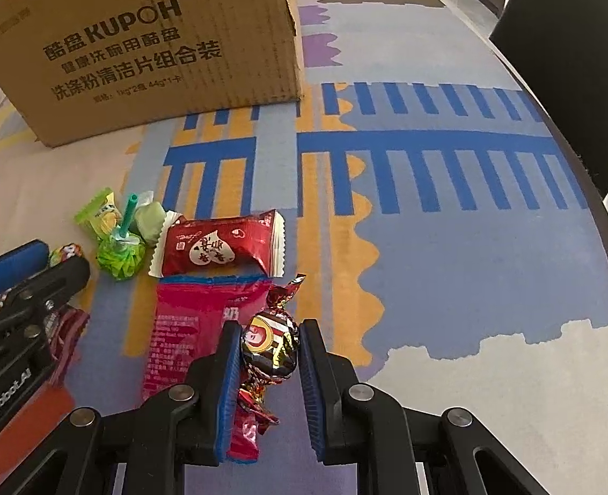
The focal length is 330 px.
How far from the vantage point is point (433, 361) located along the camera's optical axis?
130 millimetres

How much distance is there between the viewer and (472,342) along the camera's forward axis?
13.2 cm

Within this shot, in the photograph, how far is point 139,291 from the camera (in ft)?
0.508

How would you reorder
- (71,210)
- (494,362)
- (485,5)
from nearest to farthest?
(494,362) < (71,210) < (485,5)

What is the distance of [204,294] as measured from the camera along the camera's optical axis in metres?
0.138

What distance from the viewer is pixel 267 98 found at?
0.681ft

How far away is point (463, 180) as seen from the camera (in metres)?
0.173

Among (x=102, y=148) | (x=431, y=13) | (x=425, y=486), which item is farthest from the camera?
(x=431, y=13)

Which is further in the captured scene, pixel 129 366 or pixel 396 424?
pixel 129 366

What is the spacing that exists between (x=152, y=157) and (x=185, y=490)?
0.199m

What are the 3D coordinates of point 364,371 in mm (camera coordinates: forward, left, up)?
(131, -26, -52)

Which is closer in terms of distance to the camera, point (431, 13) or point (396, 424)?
point (396, 424)

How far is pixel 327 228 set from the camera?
165 millimetres

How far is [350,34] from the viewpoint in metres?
0.262

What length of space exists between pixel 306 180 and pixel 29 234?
203 millimetres

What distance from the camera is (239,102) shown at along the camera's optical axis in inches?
8.19

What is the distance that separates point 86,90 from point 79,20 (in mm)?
59

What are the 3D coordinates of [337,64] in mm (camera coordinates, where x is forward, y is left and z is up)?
(236, -30, 145)

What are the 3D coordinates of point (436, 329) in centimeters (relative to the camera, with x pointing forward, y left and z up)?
(13.7, -5.9, -3.6)

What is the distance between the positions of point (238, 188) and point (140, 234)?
6.0 cm

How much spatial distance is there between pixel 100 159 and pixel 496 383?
283mm

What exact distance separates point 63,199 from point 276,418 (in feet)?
0.682

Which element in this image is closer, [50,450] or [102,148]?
[50,450]
